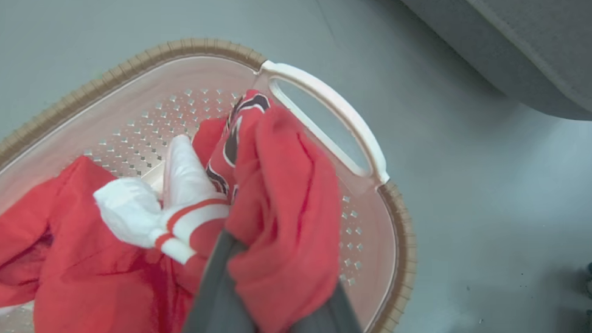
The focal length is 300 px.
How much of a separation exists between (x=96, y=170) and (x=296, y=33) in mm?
299

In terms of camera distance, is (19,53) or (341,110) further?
(19,53)

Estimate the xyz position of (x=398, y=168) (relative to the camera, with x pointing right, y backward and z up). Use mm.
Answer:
(129, -385, -2)

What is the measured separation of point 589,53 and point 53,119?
1.392 feet

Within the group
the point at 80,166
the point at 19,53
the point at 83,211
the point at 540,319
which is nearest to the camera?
the point at 83,211

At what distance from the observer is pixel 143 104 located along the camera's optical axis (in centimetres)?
21.9

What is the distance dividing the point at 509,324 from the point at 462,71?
1.105 feet

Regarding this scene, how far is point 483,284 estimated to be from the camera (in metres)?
0.379

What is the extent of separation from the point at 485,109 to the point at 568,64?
0.152 m

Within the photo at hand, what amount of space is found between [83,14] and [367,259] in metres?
0.424

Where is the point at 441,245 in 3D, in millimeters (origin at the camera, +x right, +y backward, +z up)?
(178, -377, -96)

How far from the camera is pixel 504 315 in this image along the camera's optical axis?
37.8 centimetres

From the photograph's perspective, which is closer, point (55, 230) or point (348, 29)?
point (55, 230)

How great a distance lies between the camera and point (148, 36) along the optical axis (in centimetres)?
35.1

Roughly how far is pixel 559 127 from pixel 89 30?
0.661 meters

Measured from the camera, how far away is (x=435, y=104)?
16.36 inches

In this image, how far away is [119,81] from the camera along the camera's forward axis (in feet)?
0.618

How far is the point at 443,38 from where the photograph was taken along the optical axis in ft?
1.252

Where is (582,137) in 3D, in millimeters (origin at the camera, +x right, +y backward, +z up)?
(431, -454, 44)

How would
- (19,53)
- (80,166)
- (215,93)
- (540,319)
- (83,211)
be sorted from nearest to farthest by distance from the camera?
(83,211), (80,166), (215,93), (19,53), (540,319)

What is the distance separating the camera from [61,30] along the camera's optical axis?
0.330 metres

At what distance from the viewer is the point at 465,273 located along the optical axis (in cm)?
37.7

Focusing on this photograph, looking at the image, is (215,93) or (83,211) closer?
(83,211)
